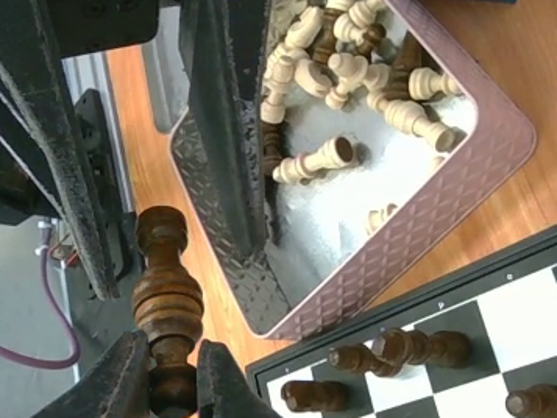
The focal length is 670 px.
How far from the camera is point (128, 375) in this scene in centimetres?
11.2

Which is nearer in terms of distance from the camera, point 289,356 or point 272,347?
point 289,356

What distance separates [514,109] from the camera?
0.330 m

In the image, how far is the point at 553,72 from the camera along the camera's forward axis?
0.332 metres

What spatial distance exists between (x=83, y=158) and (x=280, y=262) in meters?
0.286

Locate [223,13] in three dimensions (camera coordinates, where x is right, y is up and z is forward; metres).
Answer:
(-0.013, 0.045, 0.158)

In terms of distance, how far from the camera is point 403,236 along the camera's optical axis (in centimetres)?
33.7

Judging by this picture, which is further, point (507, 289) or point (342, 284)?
point (342, 284)

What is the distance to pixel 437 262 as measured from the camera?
1.169 feet

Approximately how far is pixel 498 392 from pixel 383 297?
0.092 metres

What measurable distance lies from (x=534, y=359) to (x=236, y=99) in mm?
195

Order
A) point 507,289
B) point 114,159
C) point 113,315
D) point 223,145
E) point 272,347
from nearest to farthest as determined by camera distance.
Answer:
point 223,145 < point 507,289 < point 272,347 < point 113,315 < point 114,159

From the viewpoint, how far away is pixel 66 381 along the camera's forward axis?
60.4 cm

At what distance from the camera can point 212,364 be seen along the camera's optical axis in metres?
0.117

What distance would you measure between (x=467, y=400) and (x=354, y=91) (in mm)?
192

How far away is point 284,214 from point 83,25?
25.9 centimetres

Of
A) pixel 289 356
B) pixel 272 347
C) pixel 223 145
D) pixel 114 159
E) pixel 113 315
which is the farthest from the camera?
pixel 114 159

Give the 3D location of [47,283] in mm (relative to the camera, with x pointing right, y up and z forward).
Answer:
(-233, -75, 652)

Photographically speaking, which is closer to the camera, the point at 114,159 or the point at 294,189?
the point at 294,189

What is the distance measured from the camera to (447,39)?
0.356 m

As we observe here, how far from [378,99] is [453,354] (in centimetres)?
14.7

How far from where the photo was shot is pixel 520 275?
303mm

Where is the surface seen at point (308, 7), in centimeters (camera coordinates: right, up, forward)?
(1.7, 12.4, 43.3)
